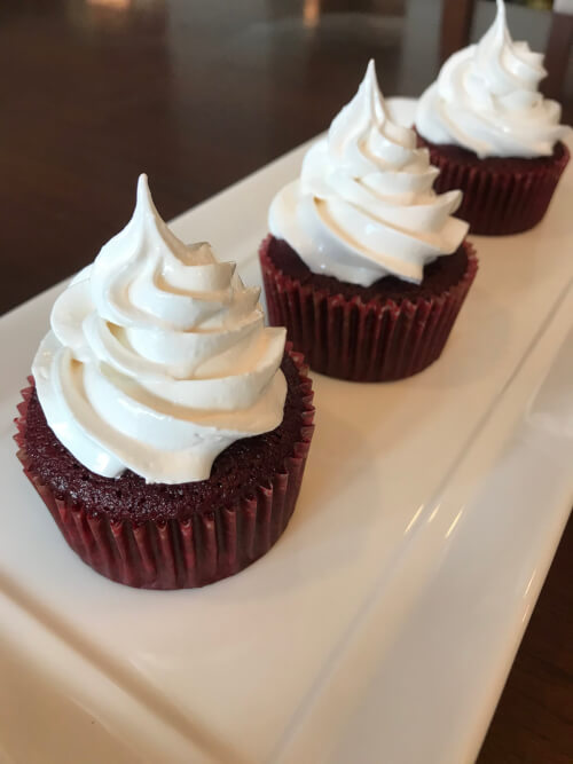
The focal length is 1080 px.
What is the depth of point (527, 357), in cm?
32.0
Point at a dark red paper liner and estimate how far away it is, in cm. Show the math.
Position in the image: (188, 536)
Endpoints: (67, 541), (293, 504)
Span in pixels = √((293 - 67)² + (541 - 504)²) = 229 px
Physical span ≈ 5.2 cm
Distance = focal length · physical span / span in pixels = 1080 · 5.2 / 229 = 24.5 cm
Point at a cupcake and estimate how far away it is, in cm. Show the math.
Position in the image: (166, 412)
Endpoints: (142, 175), (183, 584)
Span in pixels = √((183 - 142)² + (584 - 175)²) = 411 px
Physical span ≈ 9.1 cm
Distance = focal length · physical span / span in pixels = 1080 · 9.1 / 411 = 23.9 cm
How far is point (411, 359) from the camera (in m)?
0.313
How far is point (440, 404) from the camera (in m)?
0.307
